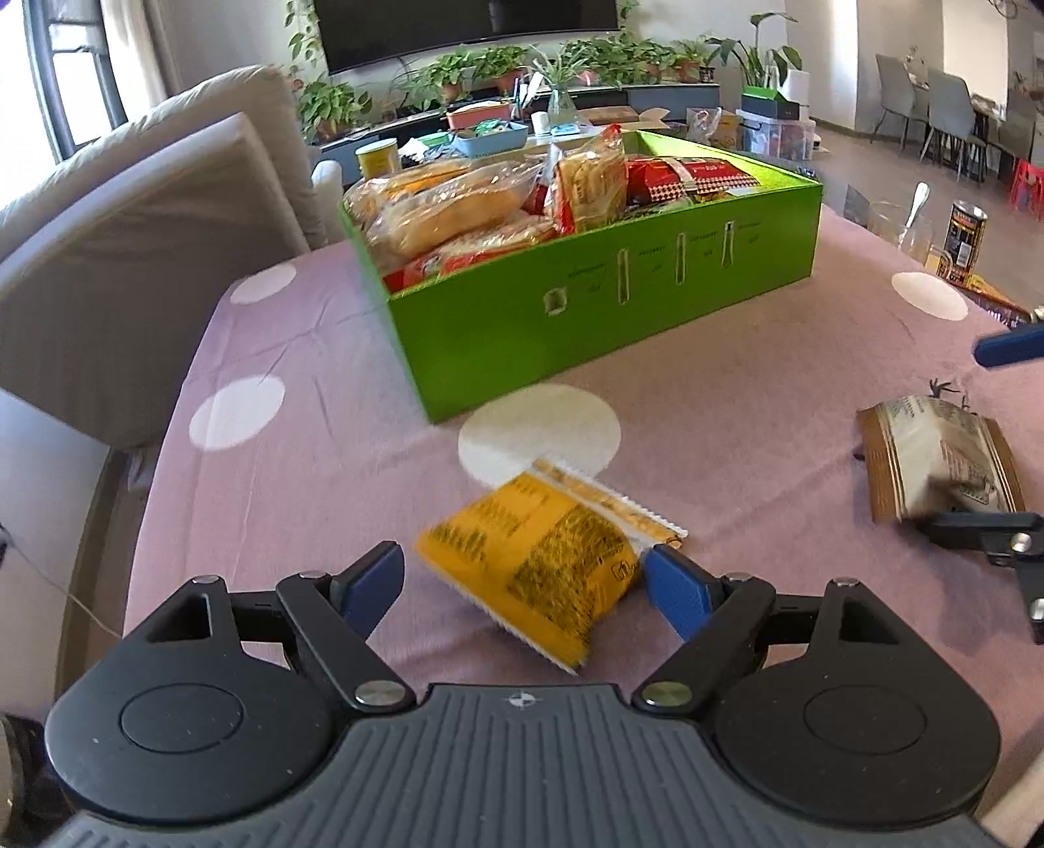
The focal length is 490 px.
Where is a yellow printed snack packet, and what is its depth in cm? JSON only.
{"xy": [536, 555], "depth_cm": 14.6}
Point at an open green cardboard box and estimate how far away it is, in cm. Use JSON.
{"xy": [588, 294], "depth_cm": 22.3}
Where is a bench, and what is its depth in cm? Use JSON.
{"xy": [327, 457], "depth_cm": 22.7}
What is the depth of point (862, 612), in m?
0.075
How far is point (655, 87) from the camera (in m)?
2.118
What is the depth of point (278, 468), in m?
0.226
